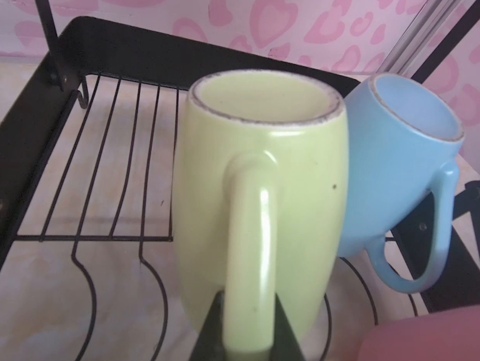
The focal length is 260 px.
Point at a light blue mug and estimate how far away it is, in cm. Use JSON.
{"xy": [406, 134], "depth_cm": 13.0}
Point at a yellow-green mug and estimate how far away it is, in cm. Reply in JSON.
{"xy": [263, 148], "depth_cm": 7.7}
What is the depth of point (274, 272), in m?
0.068
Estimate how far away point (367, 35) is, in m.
0.453
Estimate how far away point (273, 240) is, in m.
0.068
